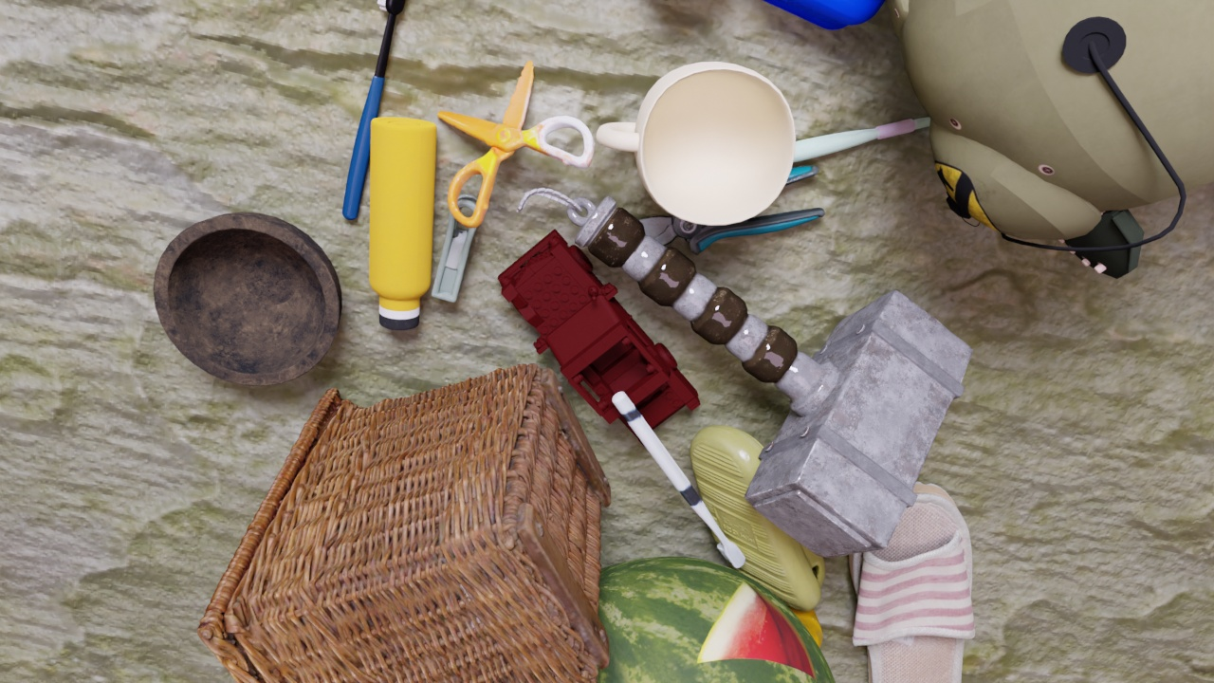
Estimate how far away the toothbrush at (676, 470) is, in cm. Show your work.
Opposite edges: (615, 392), (742, 567)
Actual size parallel to the image plane ≈ 16.1 cm
Apparent size = √((742 - 615)² + (567 - 392)²) = 216 px
Focal length ≈ 870 px
Distance from the camera = focal length × actual size / apparent size = 870 × 16.1 / 216 = 64.8 cm
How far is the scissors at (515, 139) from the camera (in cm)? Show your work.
Opposite edges: (448, 209), (590, 131)
Actual size parallel to the image plane ≈ 10.5 cm
Apparent size = √((590 - 448)² + (209 - 131)²) = 162 px
Distance from the camera = focal length × actual size / apparent size = 870 × 10.5 / 162 = 56.4 cm
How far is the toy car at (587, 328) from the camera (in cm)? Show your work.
Opposite edges: (521, 256), (662, 423)
Actual size parallel to the image plane ≈ 16.0 cm
Apparent size = √((662 - 521)² + (423 - 256)²) = 219 px
Distance from the camera = focal length × actual size / apparent size = 870 × 16.0 / 219 = 63.6 cm
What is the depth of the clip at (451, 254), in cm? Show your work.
Opposite edges: (470, 194), (442, 300)
Actual size parallel to the image plane ≈ 7.8 cm
Apparent size = √((470 - 442)² + (300 - 194)²) = 110 px
Distance from the camera = focal length × actual size / apparent size = 870 × 7.8 / 110 = 61.7 cm
